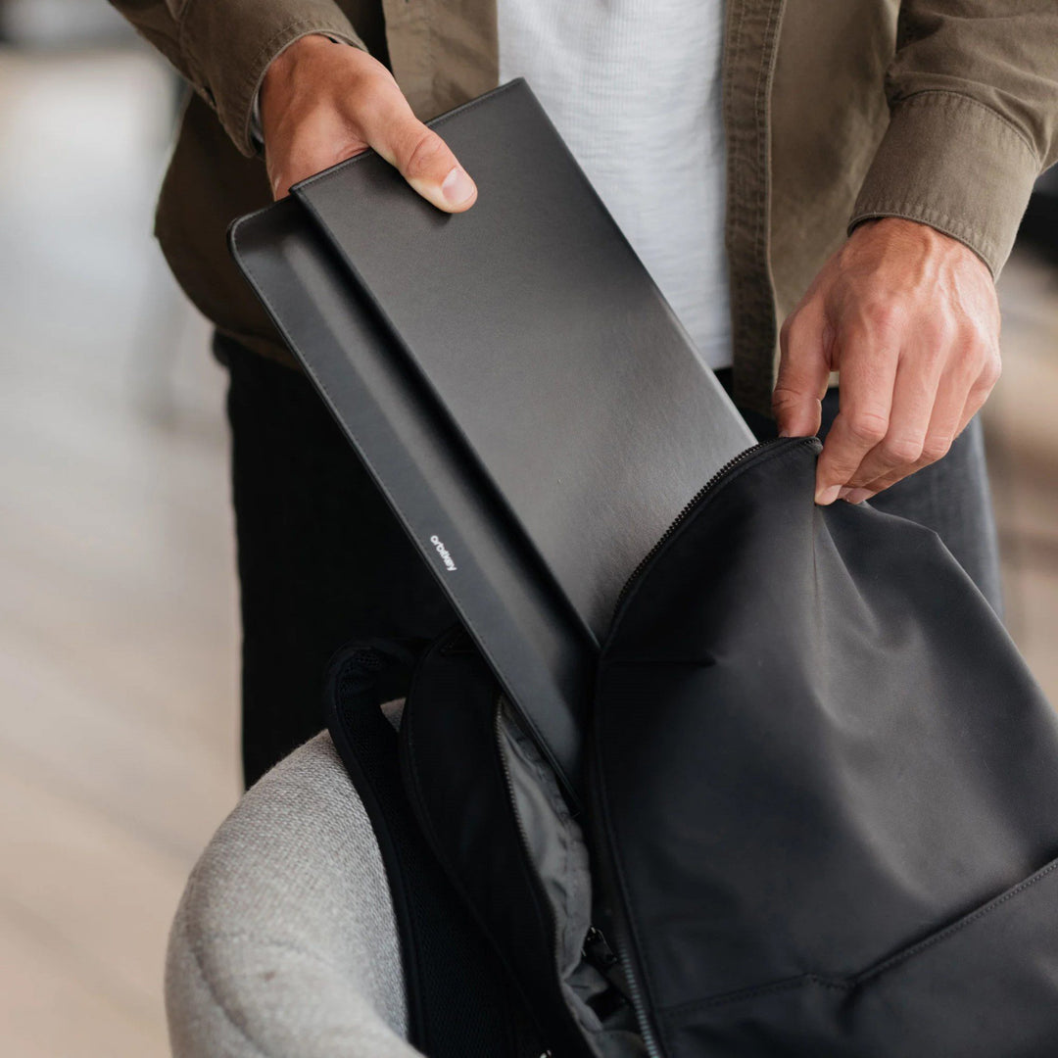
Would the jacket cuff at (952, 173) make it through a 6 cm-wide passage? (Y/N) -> N.
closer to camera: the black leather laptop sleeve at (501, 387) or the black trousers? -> The black leather laptop sleeve is closer to the camera.
